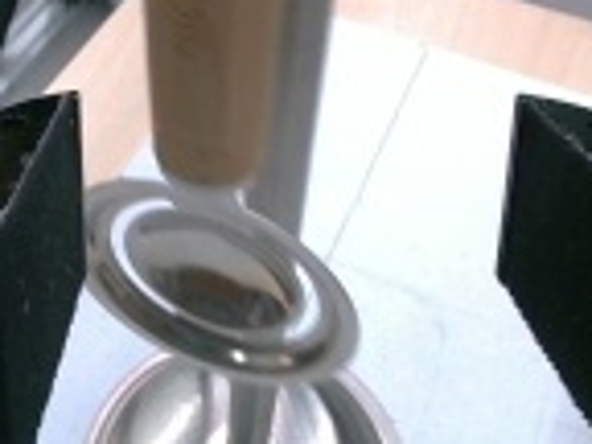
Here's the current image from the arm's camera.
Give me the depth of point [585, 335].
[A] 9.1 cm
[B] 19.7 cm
[A]
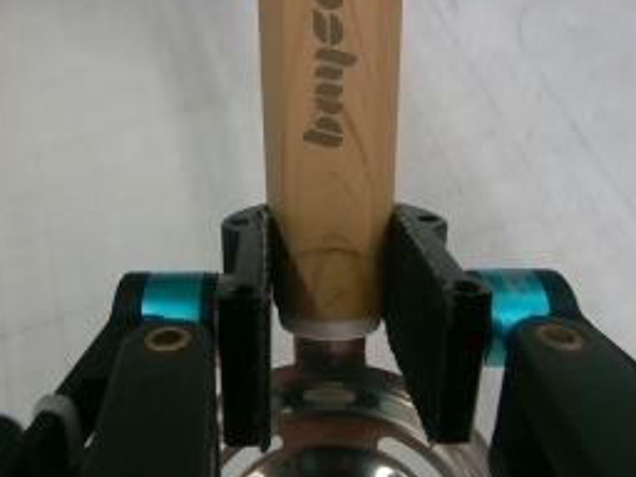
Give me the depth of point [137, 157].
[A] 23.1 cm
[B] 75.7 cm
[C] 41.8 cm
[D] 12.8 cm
[A]
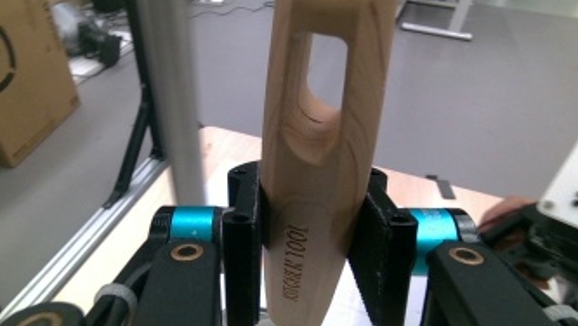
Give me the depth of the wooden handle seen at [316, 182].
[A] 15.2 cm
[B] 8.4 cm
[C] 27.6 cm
[B]
